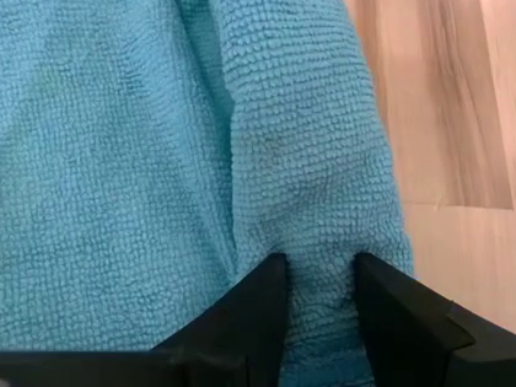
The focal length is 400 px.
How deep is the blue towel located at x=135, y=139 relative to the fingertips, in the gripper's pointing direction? 1.8 centimeters.
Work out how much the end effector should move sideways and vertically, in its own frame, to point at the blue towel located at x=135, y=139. 5.2 centimeters to the left, then 3.3 centimeters up.
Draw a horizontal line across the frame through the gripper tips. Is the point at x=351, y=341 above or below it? Below.
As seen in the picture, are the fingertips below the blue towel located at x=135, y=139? Yes.
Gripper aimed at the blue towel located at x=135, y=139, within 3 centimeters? No.
